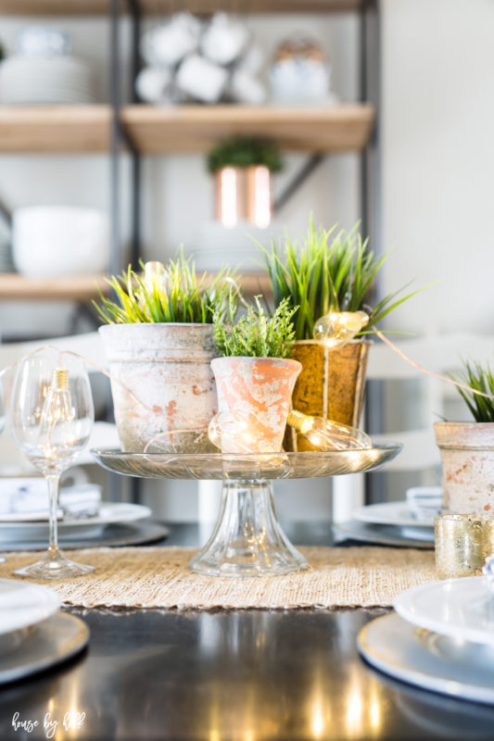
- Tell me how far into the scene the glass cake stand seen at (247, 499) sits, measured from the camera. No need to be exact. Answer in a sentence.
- Seen from the camera, the glass cake stand seen at (247, 499) lies at a depth of 44 inches.
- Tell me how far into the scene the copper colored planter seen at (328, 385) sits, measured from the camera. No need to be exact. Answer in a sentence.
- Seen from the camera, the copper colored planter seen at (328, 385) lies at a depth of 46 inches.
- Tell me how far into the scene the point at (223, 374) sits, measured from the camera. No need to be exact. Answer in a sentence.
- Seen from the camera, the point at (223, 374) lies at a depth of 42 inches.
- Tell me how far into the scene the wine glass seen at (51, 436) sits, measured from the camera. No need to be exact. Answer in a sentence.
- Seen from the camera, the wine glass seen at (51, 436) lies at a depth of 44 inches.
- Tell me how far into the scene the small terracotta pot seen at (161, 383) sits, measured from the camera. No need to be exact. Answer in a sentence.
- Seen from the camera, the small terracotta pot seen at (161, 383) lies at a depth of 44 inches.
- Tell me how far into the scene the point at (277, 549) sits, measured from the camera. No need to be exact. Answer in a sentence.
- Seen from the camera, the point at (277, 549) lies at a depth of 44 inches.
